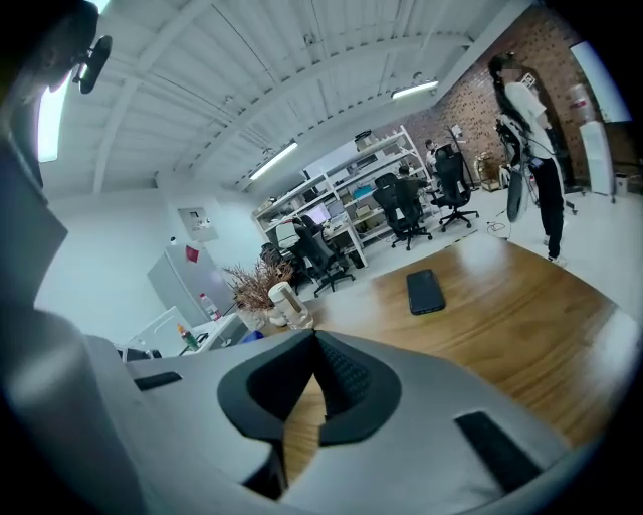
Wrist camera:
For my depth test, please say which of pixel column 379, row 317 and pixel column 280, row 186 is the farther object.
Pixel column 280, row 186

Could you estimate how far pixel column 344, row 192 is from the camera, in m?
3.25 m

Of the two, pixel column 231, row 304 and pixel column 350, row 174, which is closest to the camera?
Pixel column 231, row 304

